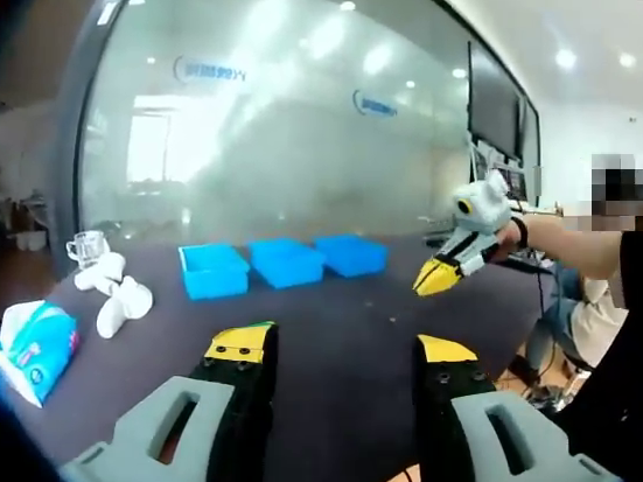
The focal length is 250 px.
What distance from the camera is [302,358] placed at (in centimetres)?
27.1

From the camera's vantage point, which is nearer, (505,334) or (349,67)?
(505,334)

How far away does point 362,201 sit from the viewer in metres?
0.95

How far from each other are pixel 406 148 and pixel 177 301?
40.84 inches

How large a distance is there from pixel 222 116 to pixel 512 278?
36.87 inches

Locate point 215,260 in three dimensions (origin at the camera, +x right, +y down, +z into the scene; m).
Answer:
(-0.238, 0.047, 0.518)

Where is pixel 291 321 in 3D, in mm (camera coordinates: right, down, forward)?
(-46, 119, 352)

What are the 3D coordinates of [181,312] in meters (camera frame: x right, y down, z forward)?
(-0.222, 0.114, 0.334)

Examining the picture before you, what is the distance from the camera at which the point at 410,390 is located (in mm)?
215

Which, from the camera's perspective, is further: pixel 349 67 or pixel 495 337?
pixel 349 67

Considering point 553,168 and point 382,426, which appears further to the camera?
point 553,168

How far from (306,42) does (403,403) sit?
981mm

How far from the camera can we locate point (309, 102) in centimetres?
74.0

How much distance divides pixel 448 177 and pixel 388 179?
0.49m

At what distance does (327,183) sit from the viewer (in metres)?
0.85

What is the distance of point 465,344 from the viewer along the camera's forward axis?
0.28 metres

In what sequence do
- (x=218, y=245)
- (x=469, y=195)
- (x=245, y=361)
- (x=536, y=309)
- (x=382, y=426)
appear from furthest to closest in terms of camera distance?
(x=218, y=245) > (x=536, y=309) > (x=469, y=195) > (x=382, y=426) > (x=245, y=361)

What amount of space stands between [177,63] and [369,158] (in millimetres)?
778

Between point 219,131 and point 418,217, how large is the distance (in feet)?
3.15

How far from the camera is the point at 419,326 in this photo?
34.0 cm

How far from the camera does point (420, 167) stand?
1.08 metres

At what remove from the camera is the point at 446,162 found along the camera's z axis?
118.0cm

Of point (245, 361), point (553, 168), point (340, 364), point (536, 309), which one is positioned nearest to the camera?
point (245, 361)
